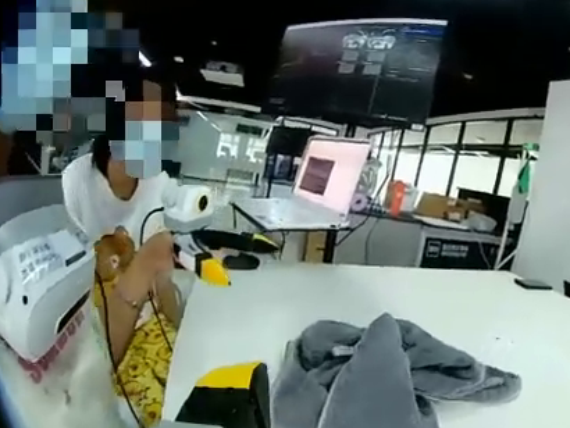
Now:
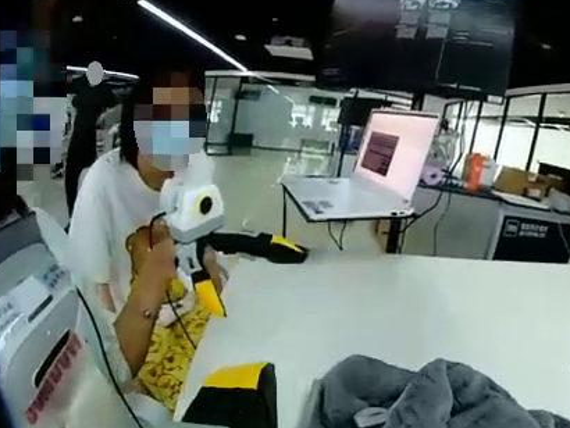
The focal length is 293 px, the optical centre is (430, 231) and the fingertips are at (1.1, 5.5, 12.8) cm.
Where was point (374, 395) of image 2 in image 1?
[341, 339]
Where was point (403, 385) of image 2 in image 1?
[362, 333]
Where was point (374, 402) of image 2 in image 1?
[342, 343]
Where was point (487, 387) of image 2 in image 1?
[424, 334]
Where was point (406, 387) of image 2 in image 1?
[364, 332]
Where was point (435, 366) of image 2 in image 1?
[384, 318]
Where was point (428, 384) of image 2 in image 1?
[382, 329]
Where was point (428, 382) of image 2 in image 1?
[381, 328]
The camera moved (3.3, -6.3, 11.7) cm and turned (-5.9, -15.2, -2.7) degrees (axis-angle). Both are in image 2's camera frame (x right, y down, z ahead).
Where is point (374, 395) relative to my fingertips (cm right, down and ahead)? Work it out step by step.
Same point in image 1: (341, 339)
Lens distortion: too large to triangulate
Estimated depth ≈ 25.0 cm
Right of the camera ≈ -5.4 cm
Down from the camera ≈ 16.0 cm
Offset = (right, down, depth) - fingertips = (-5.4, 16.0, 25.0) - (1.1, 5.5, 12.8) = (-6.5, 10.5, 12.2) cm
Would closing now pinch that exact spot? no
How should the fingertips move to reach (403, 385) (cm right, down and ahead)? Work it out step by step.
Same point in image 1: (362, 333)
Lens distortion: too large to triangulate
Estimated depth ≈ 27.1 cm
Right of the camera ≈ -2.7 cm
Down from the camera ≈ 15.9 cm
Offset = (right, down, depth) - fingertips = (-2.7, 15.9, 27.1) - (1.1, 5.5, 12.8) = (-3.8, 10.4, 14.3) cm
Would closing now pinch that exact spot? no
